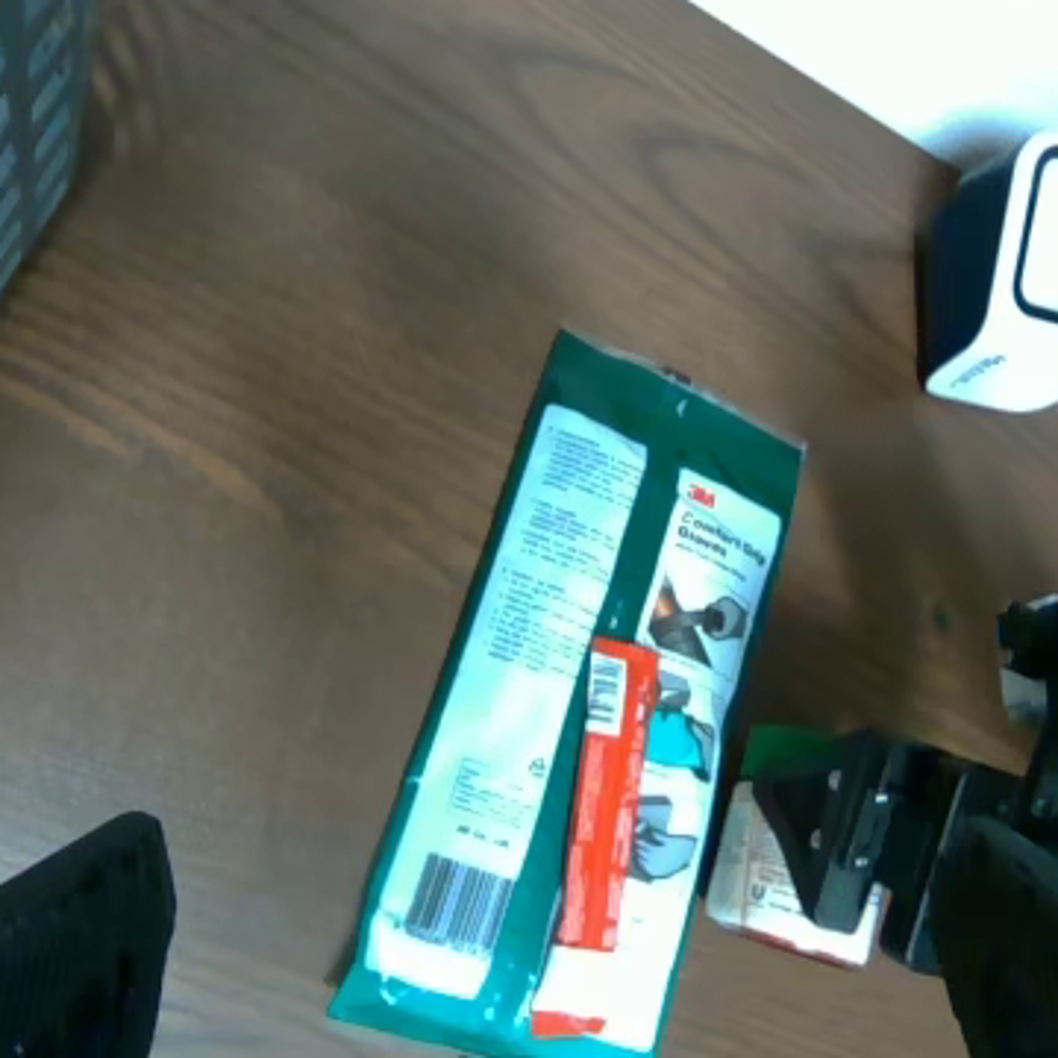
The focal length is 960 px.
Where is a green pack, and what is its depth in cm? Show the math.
Pixel: (650, 486)
Edges: (441, 672), (716, 757)
Span in pixels = √((716 − 441)² + (757 − 672)²) = 288 px
Physical span ≈ 12.7 cm
Distance = focal length × physical span ÷ span in pixels = 960 × 12.7 ÷ 288 = 42.3 cm
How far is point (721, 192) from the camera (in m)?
0.498
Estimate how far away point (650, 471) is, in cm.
43.6
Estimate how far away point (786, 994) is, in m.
0.424
